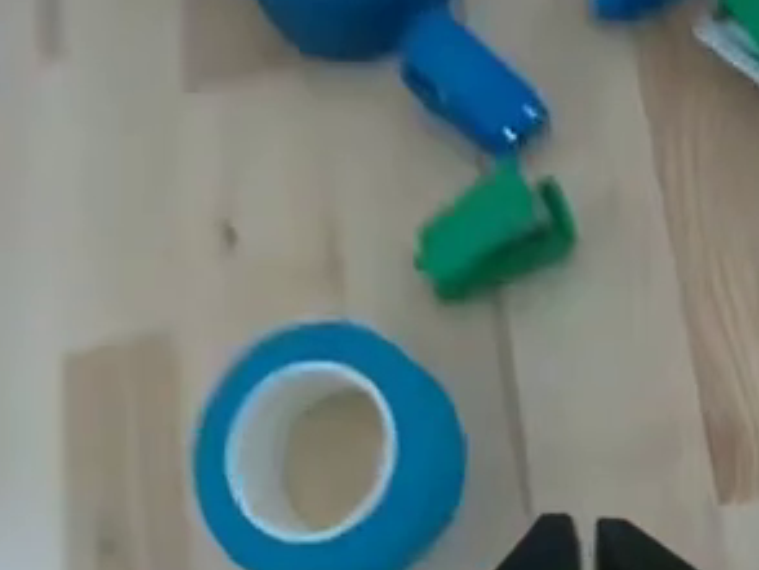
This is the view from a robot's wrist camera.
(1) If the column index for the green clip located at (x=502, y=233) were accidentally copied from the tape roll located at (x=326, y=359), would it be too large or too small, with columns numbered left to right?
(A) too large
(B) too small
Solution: B
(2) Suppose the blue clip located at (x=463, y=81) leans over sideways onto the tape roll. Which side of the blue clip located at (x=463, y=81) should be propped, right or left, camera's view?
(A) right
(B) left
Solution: B
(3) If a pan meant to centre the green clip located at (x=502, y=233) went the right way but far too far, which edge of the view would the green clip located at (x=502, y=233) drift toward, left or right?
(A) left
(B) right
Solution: A
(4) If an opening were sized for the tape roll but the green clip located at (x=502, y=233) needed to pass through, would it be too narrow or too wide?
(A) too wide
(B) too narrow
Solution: A
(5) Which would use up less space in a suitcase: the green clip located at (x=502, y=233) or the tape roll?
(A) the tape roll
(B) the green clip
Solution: B
